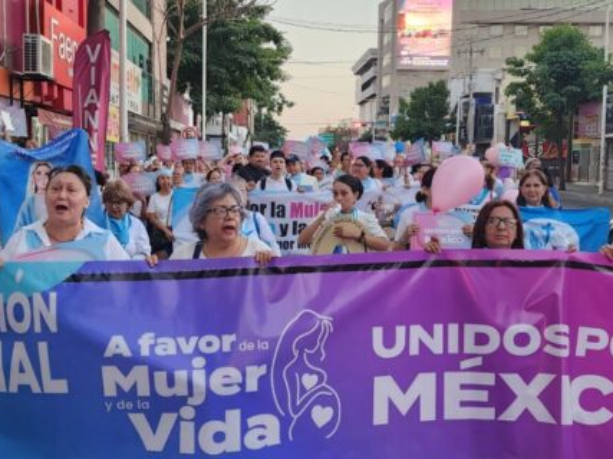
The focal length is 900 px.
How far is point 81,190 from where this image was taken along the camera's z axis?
421 cm

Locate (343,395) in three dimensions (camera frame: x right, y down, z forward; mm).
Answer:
(152, 671, 3658)

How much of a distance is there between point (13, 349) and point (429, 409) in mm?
1706

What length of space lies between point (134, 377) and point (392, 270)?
1.15 meters

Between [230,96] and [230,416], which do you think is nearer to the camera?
[230,416]

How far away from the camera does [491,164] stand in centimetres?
993

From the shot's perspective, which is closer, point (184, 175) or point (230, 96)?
point (184, 175)

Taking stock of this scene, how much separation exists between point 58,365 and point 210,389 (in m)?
0.62

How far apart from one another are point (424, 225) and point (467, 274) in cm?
236

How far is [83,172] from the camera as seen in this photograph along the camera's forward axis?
4.40 meters

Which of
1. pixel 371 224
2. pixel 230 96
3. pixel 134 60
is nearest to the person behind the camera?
pixel 371 224

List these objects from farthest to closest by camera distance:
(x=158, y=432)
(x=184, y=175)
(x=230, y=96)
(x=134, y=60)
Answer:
(x=230, y=96)
(x=134, y=60)
(x=184, y=175)
(x=158, y=432)

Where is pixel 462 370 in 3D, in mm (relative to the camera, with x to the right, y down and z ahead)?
(650, 587, 3745)

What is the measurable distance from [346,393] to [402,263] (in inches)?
23.6

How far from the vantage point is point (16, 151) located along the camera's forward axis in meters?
6.28

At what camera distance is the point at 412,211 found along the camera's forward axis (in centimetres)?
665

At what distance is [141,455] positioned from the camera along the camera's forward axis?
11.7ft

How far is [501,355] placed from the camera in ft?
12.3

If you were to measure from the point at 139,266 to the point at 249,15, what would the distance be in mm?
40993

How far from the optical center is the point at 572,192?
42.0 meters

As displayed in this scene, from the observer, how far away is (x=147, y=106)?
38192 mm

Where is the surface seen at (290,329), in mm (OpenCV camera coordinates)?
(-64, 406, 3683)
